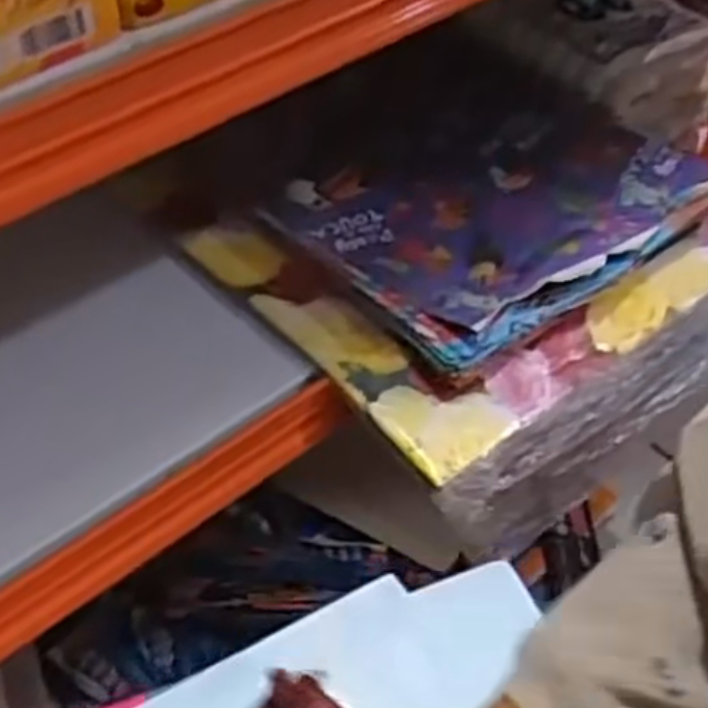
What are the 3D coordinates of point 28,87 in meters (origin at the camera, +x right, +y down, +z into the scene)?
(-0.119, -0.096, 0.379)

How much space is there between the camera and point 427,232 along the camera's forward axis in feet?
2.172

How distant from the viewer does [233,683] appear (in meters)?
0.488

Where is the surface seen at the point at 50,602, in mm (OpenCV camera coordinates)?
(-157, 129, 518)

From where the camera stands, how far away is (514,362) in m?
0.612

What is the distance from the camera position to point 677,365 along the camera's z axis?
0.648 metres

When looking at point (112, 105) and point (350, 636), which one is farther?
point (350, 636)

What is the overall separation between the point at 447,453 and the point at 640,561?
15.7 centimetres

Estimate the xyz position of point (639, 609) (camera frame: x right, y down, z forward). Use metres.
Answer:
(0.119, 0.107, 0.417)

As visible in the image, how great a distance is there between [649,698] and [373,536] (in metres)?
0.555

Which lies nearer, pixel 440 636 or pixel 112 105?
pixel 112 105

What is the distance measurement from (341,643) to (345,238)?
272 millimetres

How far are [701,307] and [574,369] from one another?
0.113 meters

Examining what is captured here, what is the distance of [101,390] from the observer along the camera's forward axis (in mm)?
665

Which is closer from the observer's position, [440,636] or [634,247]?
[440,636]

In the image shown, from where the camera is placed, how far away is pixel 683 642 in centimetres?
40.4

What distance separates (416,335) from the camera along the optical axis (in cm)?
59.4

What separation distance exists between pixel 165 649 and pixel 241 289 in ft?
1.255

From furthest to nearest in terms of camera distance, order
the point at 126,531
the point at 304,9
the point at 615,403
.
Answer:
the point at 615,403 → the point at 126,531 → the point at 304,9

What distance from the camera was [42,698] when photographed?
2.734 feet

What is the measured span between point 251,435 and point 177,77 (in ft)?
0.757

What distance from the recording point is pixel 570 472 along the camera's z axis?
599mm

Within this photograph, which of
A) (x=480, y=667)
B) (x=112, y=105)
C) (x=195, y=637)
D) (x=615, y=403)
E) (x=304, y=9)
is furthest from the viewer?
(x=195, y=637)
